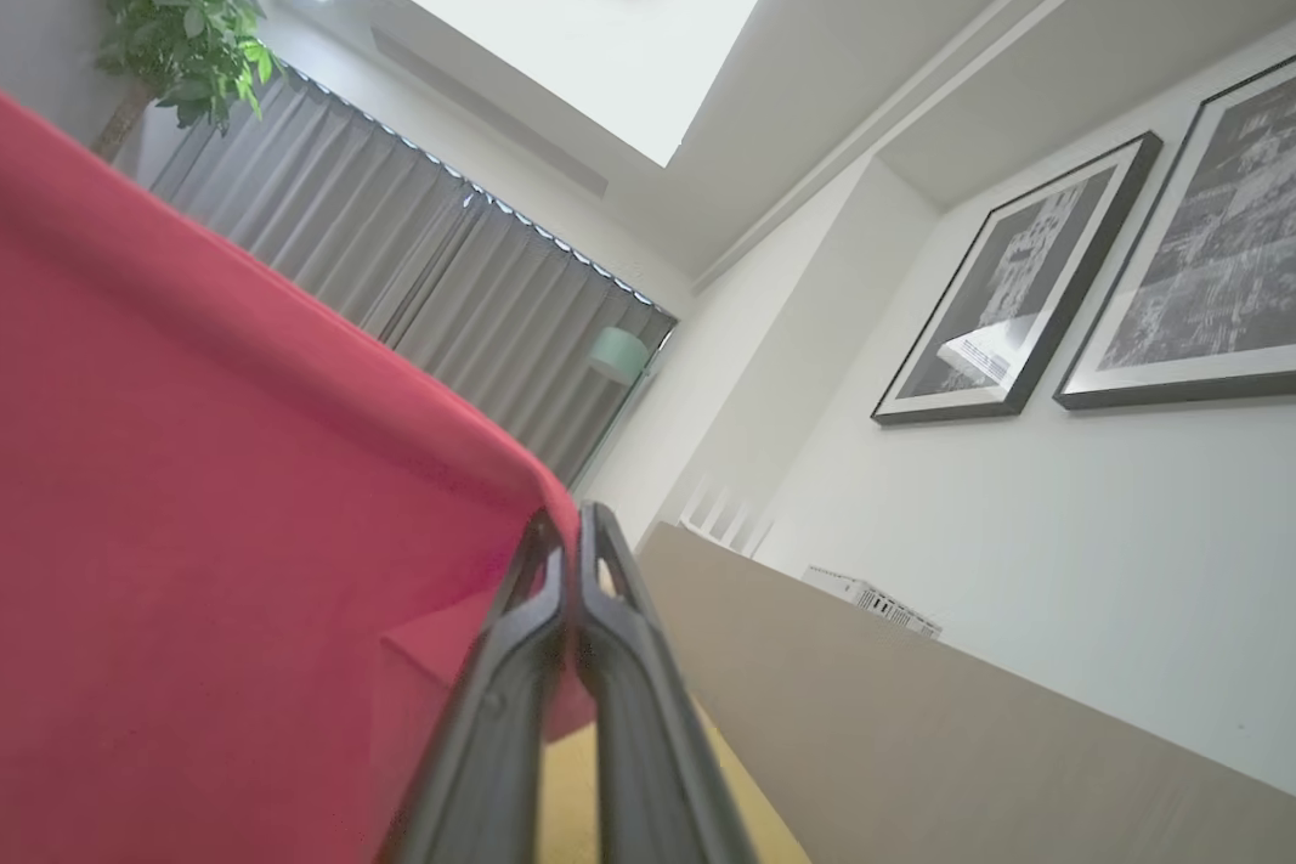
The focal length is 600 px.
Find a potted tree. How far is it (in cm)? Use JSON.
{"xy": [190, 54], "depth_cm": 262.5}
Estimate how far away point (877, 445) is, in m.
1.418
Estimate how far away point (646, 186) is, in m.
3.131
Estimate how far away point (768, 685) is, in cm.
82.2
